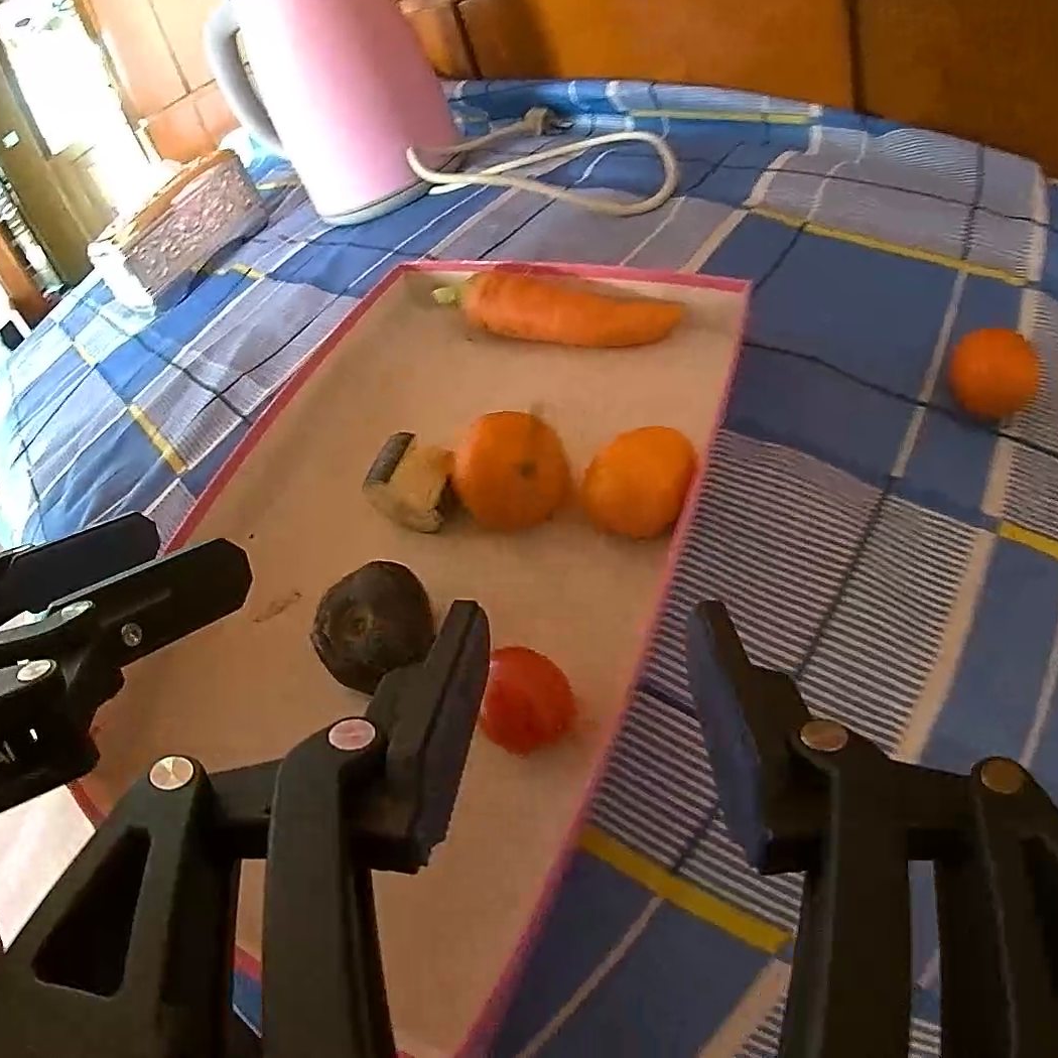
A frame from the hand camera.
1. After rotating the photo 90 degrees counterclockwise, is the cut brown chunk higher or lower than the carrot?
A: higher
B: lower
B
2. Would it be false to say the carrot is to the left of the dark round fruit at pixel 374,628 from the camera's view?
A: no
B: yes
B
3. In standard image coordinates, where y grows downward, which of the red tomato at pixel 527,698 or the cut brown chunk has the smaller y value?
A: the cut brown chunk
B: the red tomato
A
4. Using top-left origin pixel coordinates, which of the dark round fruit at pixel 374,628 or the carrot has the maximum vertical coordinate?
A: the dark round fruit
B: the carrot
A
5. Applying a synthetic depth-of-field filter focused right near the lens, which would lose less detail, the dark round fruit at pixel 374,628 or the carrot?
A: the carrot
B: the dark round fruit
B
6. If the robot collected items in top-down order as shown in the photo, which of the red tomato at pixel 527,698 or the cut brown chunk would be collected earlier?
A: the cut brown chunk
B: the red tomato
A
